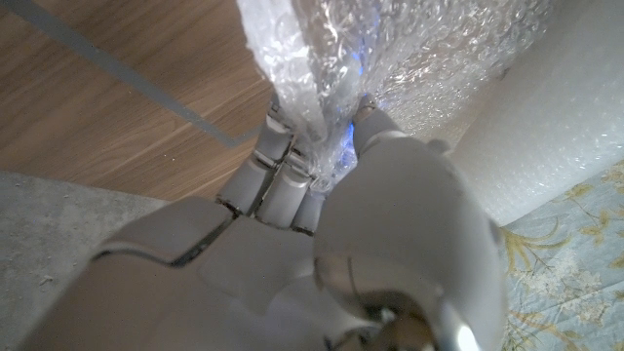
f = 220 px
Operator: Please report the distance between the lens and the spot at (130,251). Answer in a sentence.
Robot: Looking through the camera, the spot at (130,251) is about 56 millimeters away.
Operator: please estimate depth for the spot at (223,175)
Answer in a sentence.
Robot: The camera sees the spot at (223,175) at a depth of 503 millimeters.
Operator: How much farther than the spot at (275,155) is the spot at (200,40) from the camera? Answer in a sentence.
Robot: Depth-wise, the spot at (200,40) exceeds the spot at (275,155) by 133 millimeters.
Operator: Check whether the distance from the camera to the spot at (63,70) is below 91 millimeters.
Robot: no
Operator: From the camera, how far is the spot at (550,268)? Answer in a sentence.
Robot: Looking through the camera, the spot at (550,268) is about 447 millimeters away.
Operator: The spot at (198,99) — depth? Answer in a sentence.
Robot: Measured from the camera, the spot at (198,99) is 305 millimeters away.
